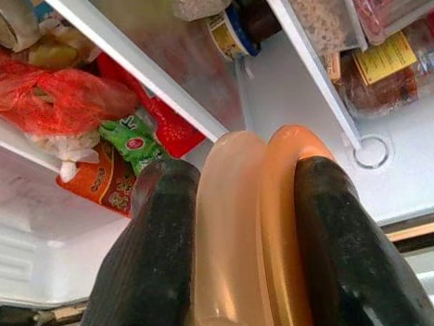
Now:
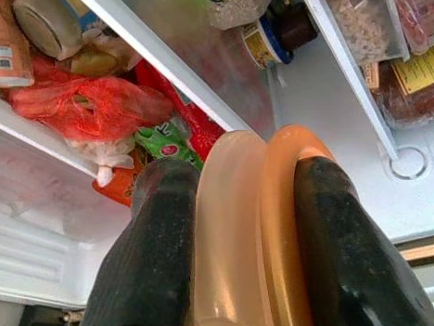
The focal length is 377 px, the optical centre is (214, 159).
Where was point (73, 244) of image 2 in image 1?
[42, 242]
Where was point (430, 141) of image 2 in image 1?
[391, 131]
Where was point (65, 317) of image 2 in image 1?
[35, 317]
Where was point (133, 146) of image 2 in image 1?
[97, 140]
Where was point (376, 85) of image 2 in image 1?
[337, 76]
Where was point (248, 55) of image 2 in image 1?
[215, 47]
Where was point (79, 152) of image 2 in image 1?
[40, 147]
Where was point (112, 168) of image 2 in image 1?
[76, 163]
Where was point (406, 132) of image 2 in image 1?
[368, 122]
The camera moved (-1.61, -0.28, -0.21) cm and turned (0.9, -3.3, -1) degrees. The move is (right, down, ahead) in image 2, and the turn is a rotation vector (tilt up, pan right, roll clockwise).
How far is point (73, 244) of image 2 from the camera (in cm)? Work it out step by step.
Same point in image 1: (42, 242)
Lens distortion: small
With the camera's turn undone = (42, 242) rotated by (-0.9, 3.3, 1) degrees = (66, 243)
Shift in x = 66 - 73 = -7 px, too small to triangulate
Depth by eye ≈ 78.1 cm
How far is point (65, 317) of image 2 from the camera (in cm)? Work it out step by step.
Same point in image 1: (35, 317)
Lens distortion: small
With the camera's turn undone = (35, 317) rotated by (-0.9, 3.3, 1) degrees = (57, 317)
Shift in x = 57 - 65 = -8 px, too small to triangulate
Depth by eye ≈ 76.5 cm
